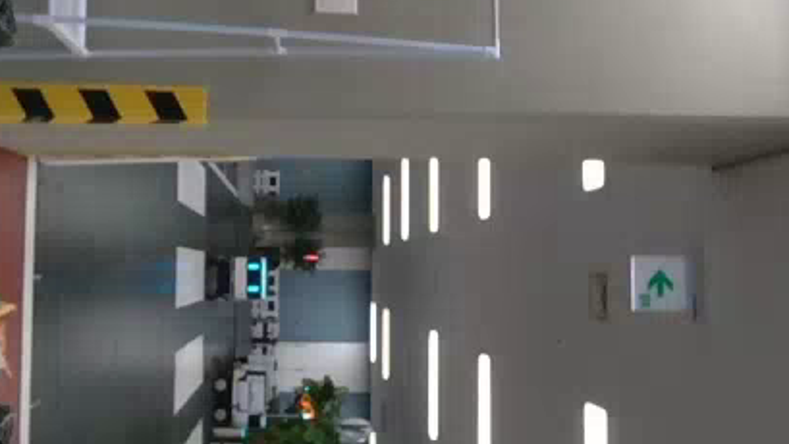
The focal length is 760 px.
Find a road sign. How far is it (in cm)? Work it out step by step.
Location: (660, 278)
Opposite edges: (631, 283), (691, 283)
Apparent span = 691 - 631 = 60 px
True span ≈ 24.3 cm
Distance from the camera = focal length · true span / apparent span = 760 · 24.3 / 60 = 307.8 cm
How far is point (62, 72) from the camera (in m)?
2.115
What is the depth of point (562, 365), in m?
4.638
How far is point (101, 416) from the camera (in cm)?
413.4
